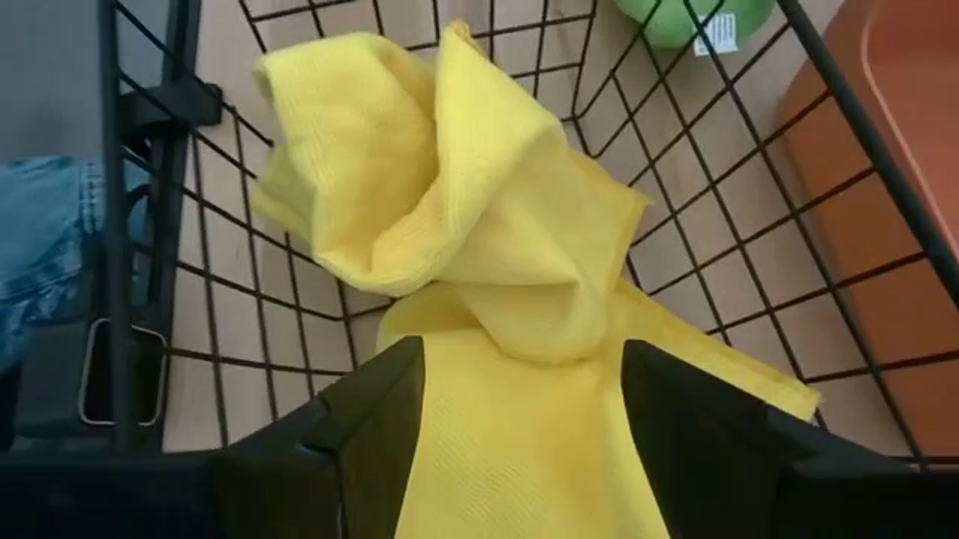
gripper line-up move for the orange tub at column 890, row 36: Right by 22.3 cm and up by 8.5 cm.
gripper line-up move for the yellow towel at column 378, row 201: Left by 4.8 cm and up by 1.7 cm.
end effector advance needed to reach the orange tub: 21.1 cm.
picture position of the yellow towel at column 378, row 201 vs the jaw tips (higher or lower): Higher.
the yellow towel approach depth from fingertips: 7.9 cm.
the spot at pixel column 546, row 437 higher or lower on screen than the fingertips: Lower.
